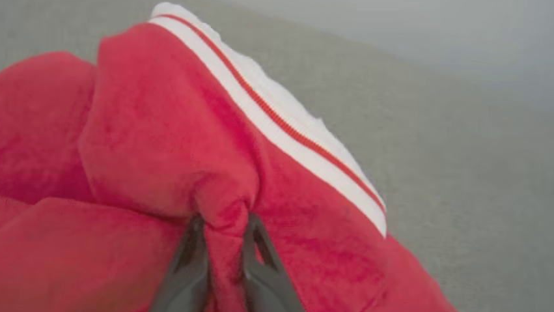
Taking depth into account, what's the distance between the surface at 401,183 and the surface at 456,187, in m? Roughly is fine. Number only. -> 0.05
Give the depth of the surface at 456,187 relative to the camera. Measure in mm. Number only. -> 252
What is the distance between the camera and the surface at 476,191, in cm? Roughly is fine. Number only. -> 26
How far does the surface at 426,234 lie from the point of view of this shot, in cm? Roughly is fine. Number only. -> 22
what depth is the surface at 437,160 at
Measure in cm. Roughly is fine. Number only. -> 26
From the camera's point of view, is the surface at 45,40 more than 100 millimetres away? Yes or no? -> yes
